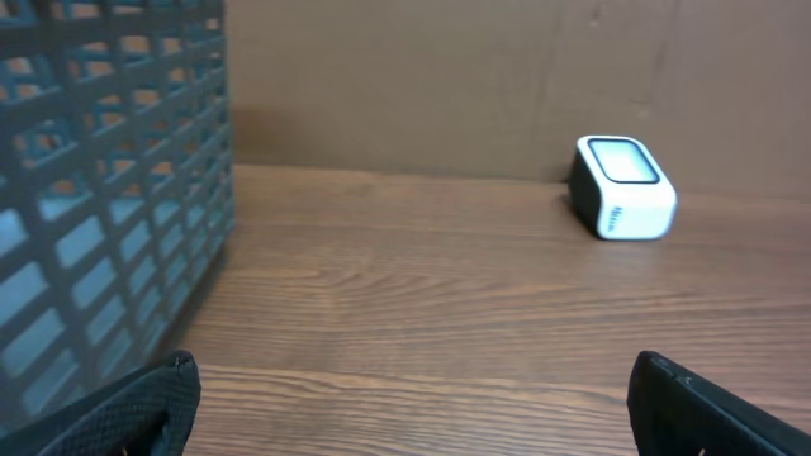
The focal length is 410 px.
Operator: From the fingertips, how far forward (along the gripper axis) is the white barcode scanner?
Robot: 362 mm
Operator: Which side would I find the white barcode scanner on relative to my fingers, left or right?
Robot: right
